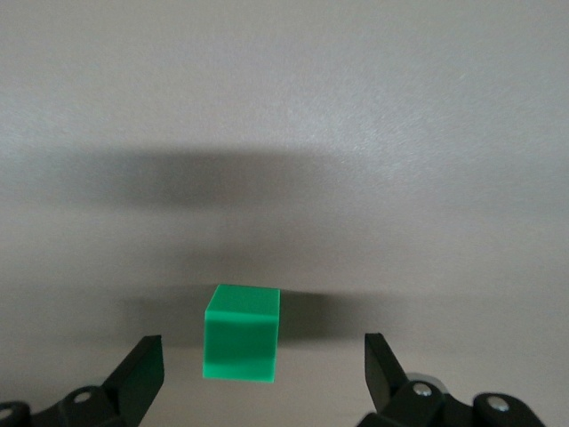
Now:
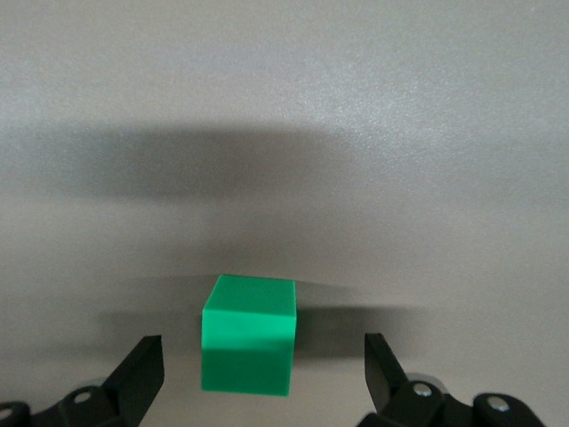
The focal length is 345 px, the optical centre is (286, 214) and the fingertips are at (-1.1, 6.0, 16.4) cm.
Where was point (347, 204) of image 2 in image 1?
[337, 214]
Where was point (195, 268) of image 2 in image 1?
[197, 270]
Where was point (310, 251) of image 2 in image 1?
[302, 254]
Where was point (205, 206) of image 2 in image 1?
[206, 218]
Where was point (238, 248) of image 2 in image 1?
[237, 253]
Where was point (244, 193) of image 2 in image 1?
[241, 207]
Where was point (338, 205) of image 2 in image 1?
[329, 215]
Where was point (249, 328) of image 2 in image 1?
[244, 326]
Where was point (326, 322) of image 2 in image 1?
[315, 308]
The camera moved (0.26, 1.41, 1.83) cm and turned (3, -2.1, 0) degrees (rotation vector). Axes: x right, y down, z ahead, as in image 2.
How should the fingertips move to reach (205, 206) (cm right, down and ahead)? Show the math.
Match in image 1: (206, 218)
Lens distortion: small
Without the rotation = (206, 218) rotated by (-3, 2.1, 0) degrees = (219, 236)
Disparity in y = 236 − 206 = 30 px
Pixels from centre = 236 − 214 = 22 px
Depth = (focal length × move down − pixels from centre × move ahead) ÷ disparity = (345 × 1.41 − 22 × 1.83) ÷ 30 = (486.45 − 40.26) ÷ 30 = 446.19 ÷ 30 = 14.9 cm
Right of the camera = (x − centre x) × depth ÷ focal length = (205 − 286) × 14.9 ÷ 345 = -3.5 cm
Down from the camera = (y − centre y) × depth ÷ focal length = (206 − 214) × 14.9 ÷ 345 = -0.3 cm
Offset = (right, down, depth) − fingertips = (-3.5, -0.3, 14.9) − (-1.1, 6.0, 16.4) = (-2.4, -6.3, -1.5) cm
Would closing now pinch that exact spot? no
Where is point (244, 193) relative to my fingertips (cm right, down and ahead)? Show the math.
Match in image 1: (241, 207)
Lens distortion: small
Without the rotation = (241, 207) rotated by (-3, 2.1, 0) degrees = (254, 225)
Disparity in y = 225 − 193 = 32 px
Pixels from centre = 225 − 214 = 11 px
Depth = (focal length × move down − pixels from centre × move ahead) ÷ disparity = (345 × 1.41 − 11 × 1.83) ÷ 32 = (486.45 − 20.13) ÷ 32 = 466.32 ÷ 32 = 14.6 cm
Right of the camera = (x − centre x) × depth ÷ focal length = (244 − 286) × 14.6 ÷ 345 = -1.8 cm
Down from the camera = (y − centre y) × depth ÷ focal length = (193 − 214) × 14.6 ÷ 345 = -0.9 cm
Offset = (right, down, depth) − fingertips = (-1.8, -0.9, 14.6) − (-1.1, 6.0, 16.4) = (-0.7, -6.9, -1.8) cm
Would closing now pinch that exact spot? no
